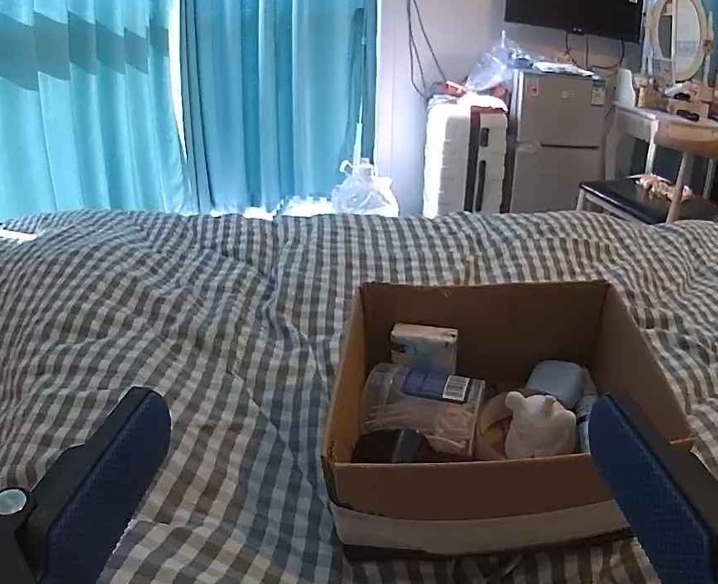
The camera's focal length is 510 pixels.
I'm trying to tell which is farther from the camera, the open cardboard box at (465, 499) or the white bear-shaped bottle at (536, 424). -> white bear-shaped bottle
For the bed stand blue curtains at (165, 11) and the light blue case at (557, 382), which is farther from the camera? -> bed stand blue curtains
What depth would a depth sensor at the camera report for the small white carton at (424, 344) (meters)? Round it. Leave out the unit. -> 0.41
